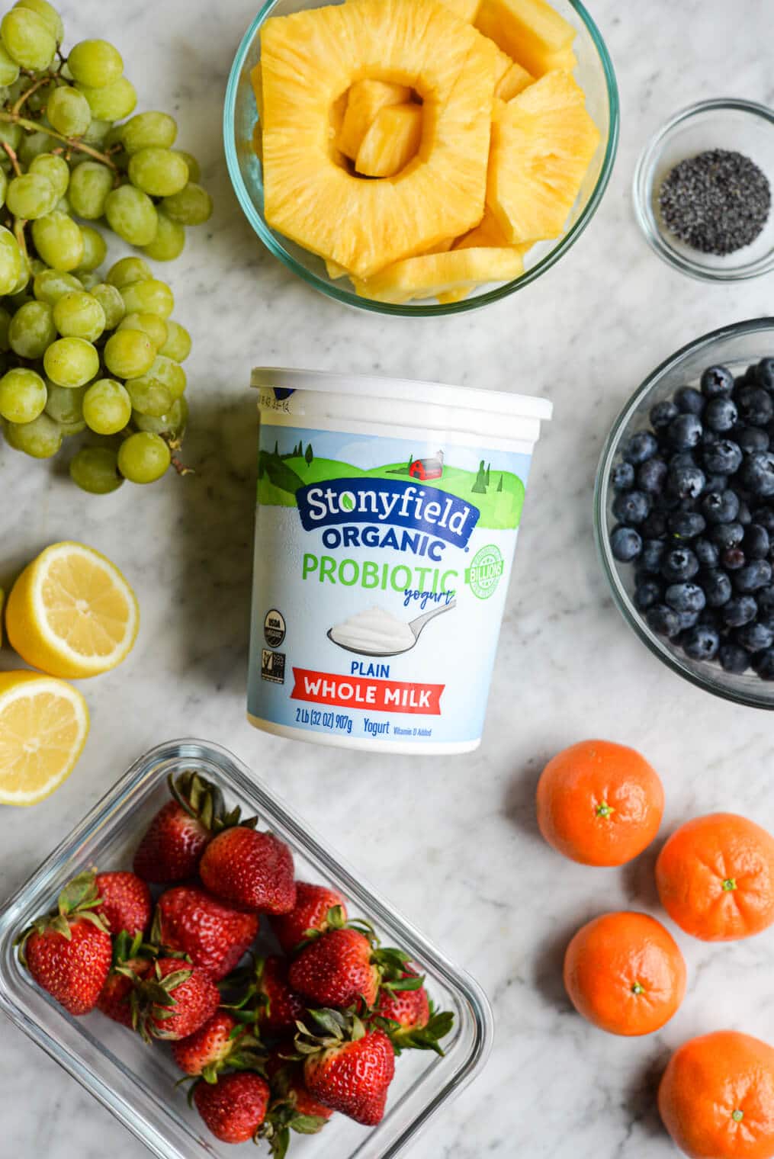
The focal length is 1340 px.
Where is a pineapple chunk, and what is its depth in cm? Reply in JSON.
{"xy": [539, 158], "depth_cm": 54.3}
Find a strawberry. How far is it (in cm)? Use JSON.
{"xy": [69, 947], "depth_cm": 55.0}
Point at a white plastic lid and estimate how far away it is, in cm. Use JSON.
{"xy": [403, 392], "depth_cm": 49.7}
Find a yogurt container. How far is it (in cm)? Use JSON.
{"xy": [383, 555], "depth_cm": 51.4}
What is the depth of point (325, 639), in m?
0.522
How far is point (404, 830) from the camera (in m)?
0.630
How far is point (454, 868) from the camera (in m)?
0.631
